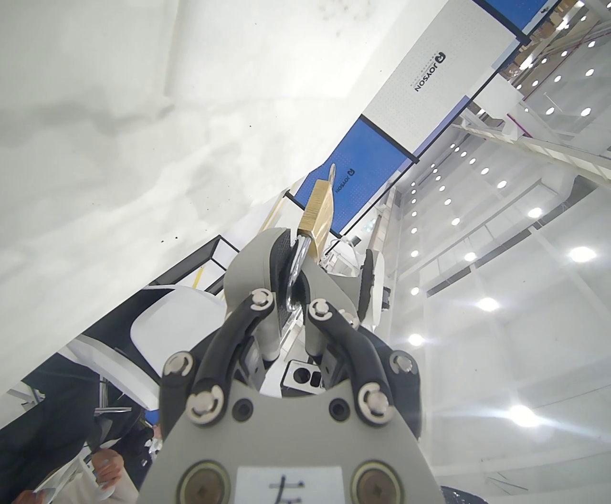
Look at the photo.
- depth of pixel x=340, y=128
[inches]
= 20.7
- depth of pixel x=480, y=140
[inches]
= 315.6
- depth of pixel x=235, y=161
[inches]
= 8.8
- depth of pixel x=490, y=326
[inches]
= 210.2
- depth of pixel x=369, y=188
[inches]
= 129.2
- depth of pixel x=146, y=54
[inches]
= 3.4
